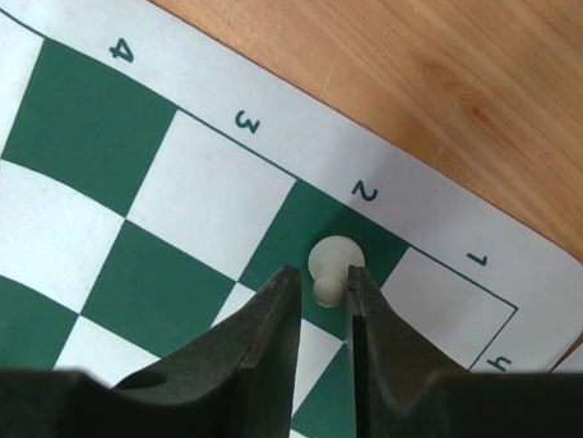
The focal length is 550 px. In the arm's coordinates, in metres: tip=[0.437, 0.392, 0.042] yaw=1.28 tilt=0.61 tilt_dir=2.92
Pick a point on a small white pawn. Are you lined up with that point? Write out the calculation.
Small white pawn: pixel (336, 253)
Where the gripper would land, going straight down: (324, 272)
Offset right in the image ~ 0.003 m
Offset up in the image ~ 0.004 m
Image right, in the arm's axes = (cos(yaw), sin(yaw)) = (cos(1.28), sin(1.28)) = (0.287, 0.958)
Image up, in the arm's axes = (-sin(yaw), cos(yaw)) = (-0.958, 0.287)
Move = offset right * image right + offset up * image up = 0.003 * (0.287, 0.958) + 0.004 * (-0.958, 0.287) = (-0.003, 0.004) m
Goal = tip + move = (0.437, 0.392) + (-0.003, 0.004) = (0.434, 0.396) m
Length of the move = sqrt((-0.003)**2 + 0.004**2) = 0.005 m
Lined up (within 0.02 m)? 0.005 < 0.02, so yes
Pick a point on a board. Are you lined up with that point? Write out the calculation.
Board: pixel (77, 176)
Where the gripper would land, going straight down: (324, 272)
Offset right in the image ~ -0.070 m
Offset up in the image ~ 0.026 m
Image right, in the arm's axes = (cos(yaw), sin(yaw)) = (cos(1.28), sin(1.28)) = (0.287, 0.958)
Image up, in the arm's axes = (-sin(yaw), cos(yaw)) = (-0.958, 0.287)
Move = offset right * image right + offset up * image up = -0.070 * (0.287, 0.958) + 0.026 * (-0.958, 0.287) = (-0.045, -0.060) m
Goal = tip + move = (0.437, 0.392) + (-0.045, -0.060) = (0.392, 0.332) m
Length of the move = sqrt((-0.045)**2 + (-0.060)**2) = 0.075 m
Lined up (within 0.02 m)? 0.075 >= 0.02, so no
